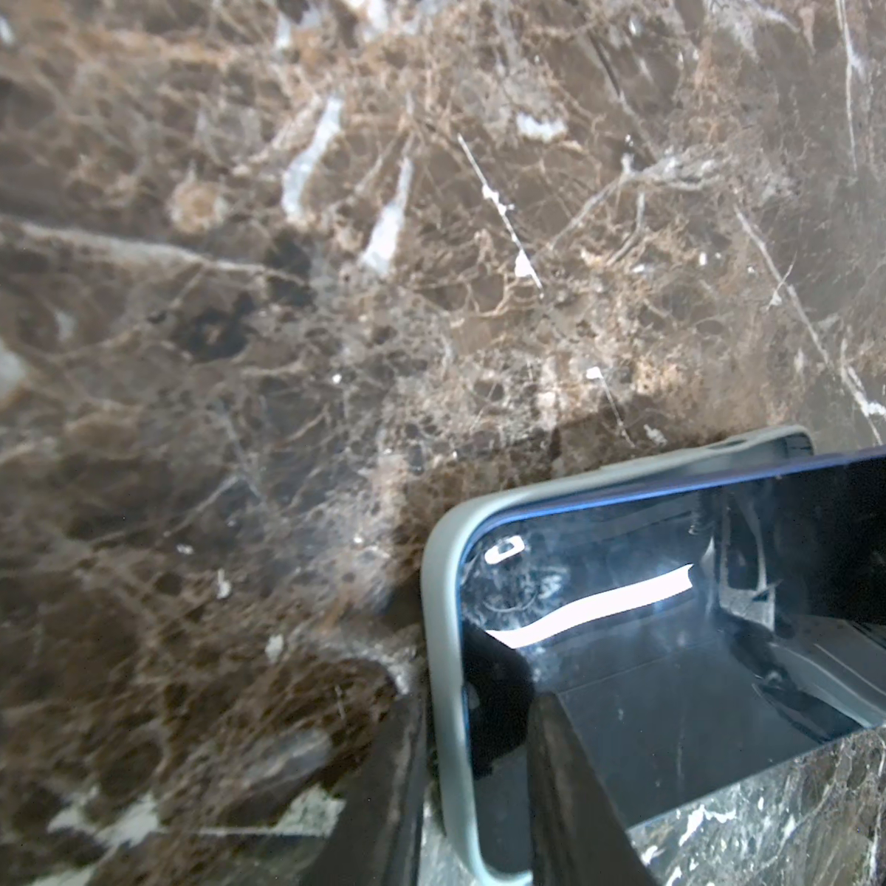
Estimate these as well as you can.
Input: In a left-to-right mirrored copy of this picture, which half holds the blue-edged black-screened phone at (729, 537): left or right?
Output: left
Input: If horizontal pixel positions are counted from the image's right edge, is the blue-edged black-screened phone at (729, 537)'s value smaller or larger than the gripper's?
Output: smaller
